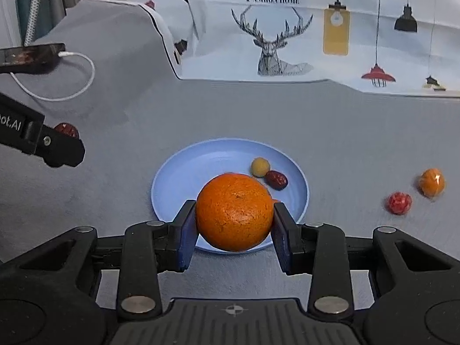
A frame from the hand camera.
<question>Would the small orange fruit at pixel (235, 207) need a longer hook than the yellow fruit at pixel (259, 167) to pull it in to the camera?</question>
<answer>no</answer>
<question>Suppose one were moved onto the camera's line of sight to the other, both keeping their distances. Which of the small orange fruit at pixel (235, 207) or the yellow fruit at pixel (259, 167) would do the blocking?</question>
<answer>the small orange fruit</answer>
